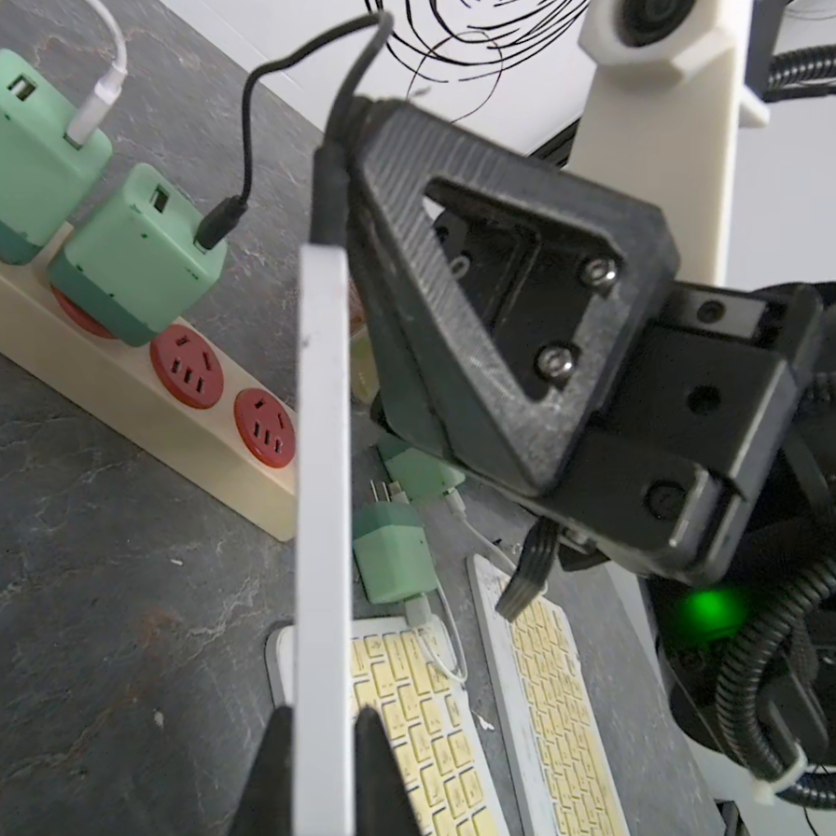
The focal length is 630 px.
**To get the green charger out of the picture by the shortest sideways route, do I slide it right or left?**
Left

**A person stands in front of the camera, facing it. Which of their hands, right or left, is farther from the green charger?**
Left

